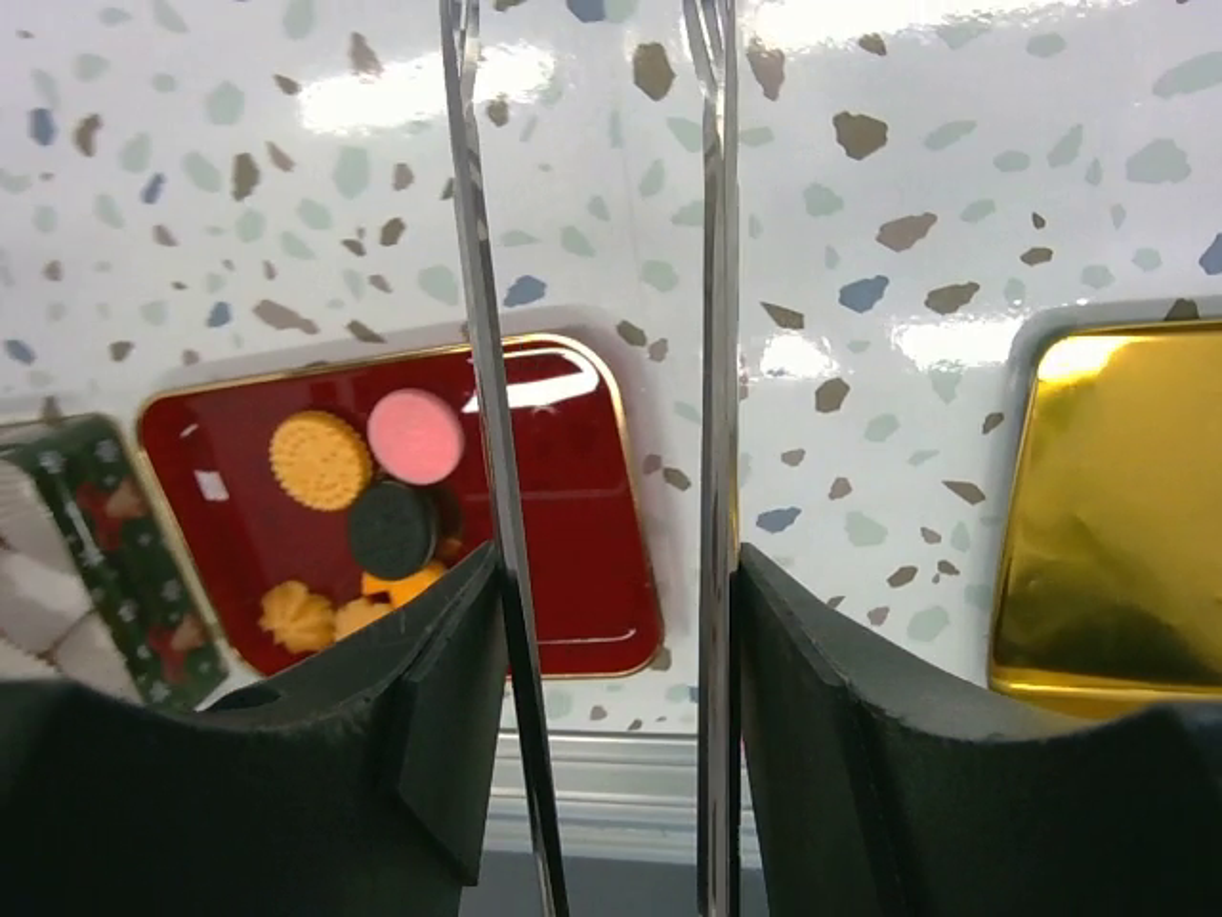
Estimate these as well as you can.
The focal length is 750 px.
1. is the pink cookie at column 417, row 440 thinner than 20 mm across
No.
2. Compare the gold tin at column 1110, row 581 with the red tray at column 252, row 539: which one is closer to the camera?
The gold tin.
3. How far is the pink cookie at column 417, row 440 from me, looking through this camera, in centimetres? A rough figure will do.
34 cm.
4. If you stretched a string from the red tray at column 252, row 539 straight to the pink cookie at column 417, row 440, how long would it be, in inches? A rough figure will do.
5 in.
